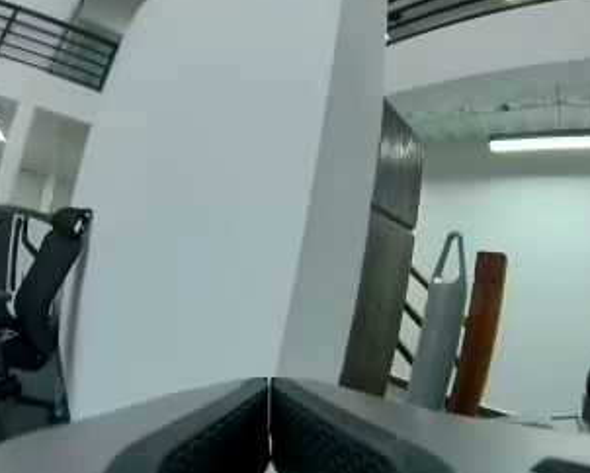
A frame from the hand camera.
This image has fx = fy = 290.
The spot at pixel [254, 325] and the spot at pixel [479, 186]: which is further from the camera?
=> the spot at pixel [479, 186]
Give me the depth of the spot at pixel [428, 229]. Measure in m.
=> 2.98 metres
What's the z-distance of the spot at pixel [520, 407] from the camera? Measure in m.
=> 2.11 metres
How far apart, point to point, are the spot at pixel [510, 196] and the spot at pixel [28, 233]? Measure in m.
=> 4.11 metres
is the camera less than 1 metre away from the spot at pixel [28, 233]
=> no
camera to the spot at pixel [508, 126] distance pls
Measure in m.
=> 2.31 metres
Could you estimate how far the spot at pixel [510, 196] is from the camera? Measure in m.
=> 2.46 metres
